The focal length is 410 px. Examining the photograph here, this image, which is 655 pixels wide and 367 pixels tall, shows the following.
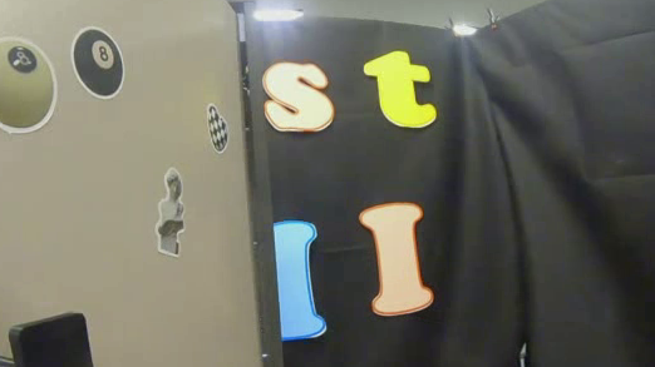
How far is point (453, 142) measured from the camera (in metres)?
1.140

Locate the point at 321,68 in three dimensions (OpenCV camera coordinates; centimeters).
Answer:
(-0.6, -37.4, 110.3)

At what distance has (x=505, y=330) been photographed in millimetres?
892

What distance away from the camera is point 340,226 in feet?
3.140

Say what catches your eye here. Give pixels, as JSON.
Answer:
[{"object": "cabinet door", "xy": [89, 302]}]

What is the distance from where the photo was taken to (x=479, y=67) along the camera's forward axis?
120.7 centimetres

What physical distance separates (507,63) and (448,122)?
29.6 cm

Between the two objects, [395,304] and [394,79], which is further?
[394,79]

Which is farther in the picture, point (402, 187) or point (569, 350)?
point (402, 187)

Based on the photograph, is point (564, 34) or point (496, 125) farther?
point (496, 125)

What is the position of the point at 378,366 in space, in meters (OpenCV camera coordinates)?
(0.138, 0.494, 0.876)

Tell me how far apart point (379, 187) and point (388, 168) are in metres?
0.068

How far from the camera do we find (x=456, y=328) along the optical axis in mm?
951

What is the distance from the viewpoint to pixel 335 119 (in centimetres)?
105.5

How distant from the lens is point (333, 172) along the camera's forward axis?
999 mm

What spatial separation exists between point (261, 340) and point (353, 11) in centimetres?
125.6

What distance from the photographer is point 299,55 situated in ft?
3.588

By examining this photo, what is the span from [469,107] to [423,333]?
764 millimetres
